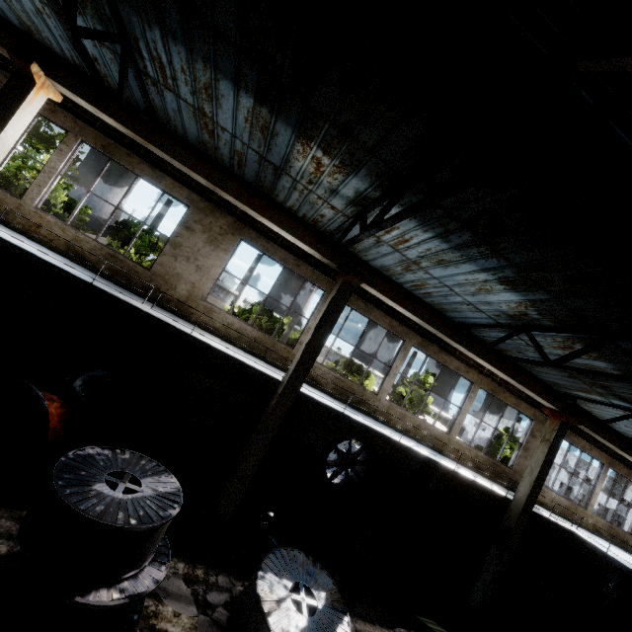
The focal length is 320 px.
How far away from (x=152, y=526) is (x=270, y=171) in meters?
9.33

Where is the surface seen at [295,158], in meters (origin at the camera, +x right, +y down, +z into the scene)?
(-0.55, -4.25, 8.53)

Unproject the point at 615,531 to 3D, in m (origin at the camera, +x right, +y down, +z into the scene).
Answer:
(16.27, 11.71, 17.16)

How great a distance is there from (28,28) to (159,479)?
43.4 feet

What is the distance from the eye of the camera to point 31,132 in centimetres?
2305

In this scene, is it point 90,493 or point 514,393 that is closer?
point 90,493

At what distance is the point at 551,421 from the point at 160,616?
44.1 feet

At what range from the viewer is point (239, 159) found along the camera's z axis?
1020cm

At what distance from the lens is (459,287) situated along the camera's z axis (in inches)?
422

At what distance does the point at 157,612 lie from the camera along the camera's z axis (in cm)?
551

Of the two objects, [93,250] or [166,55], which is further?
[93,250]

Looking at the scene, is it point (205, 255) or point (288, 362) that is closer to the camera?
point (205, 255)

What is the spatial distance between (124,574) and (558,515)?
1987 cm

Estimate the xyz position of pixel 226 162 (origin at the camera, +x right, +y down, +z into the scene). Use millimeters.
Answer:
(-3076, -5285, 10875)

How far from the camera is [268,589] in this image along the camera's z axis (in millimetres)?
5852

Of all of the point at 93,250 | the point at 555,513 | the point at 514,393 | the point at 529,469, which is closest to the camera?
the point at 93,250

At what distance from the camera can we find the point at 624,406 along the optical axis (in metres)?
13.1

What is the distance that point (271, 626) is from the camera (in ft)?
17.3

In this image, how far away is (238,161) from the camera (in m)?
10.4

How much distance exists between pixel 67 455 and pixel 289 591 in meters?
4.94

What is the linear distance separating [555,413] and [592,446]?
7.54 metres

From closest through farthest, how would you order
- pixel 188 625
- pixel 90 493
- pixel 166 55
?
pixel 90 493 → pixel 188 625 → pixel 166 55

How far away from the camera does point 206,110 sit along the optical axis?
28.0 ft
